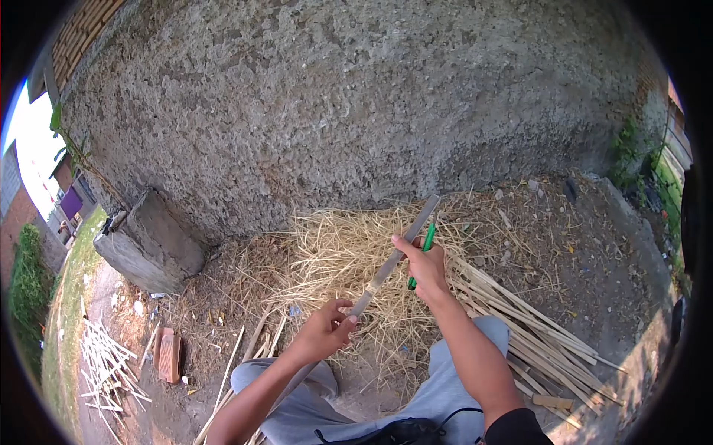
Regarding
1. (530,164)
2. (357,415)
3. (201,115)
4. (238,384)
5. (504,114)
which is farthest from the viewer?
(530,164)

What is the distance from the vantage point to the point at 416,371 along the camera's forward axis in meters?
0.696

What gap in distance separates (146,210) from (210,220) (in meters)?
0.370

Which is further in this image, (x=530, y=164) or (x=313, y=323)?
(x=530, y=164)

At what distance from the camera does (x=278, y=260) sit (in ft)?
3.620

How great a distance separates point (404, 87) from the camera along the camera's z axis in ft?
2.319

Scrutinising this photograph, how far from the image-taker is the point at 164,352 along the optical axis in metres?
0.815

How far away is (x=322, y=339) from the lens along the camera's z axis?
312 millimetres

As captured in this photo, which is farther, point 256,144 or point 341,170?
point 341,170

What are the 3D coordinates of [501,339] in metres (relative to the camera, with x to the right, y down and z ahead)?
(0.289, 0.222, 0.320)

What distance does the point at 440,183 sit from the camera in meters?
1.058

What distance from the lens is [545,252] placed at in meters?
0.808

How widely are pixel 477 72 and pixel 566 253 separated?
1003mm

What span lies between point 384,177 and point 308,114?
445 millimetres

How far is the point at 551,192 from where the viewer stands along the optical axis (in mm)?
963

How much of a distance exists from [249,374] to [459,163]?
1124 millimetres

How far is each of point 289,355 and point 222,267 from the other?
3.244 feet

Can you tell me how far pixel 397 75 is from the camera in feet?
2.208

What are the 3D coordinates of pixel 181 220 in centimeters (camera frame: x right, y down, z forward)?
(-90.8, -1.4, 100.7)

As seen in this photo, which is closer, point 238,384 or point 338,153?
point 238,384

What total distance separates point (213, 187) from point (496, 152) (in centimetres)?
138.5

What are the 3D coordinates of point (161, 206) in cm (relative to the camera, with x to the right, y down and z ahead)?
(-97.7, -8.7, 89.9)

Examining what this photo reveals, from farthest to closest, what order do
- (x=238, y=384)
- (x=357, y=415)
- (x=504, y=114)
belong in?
(x=504, y=114) → (x=357, y=415) → (x=238, y=384)
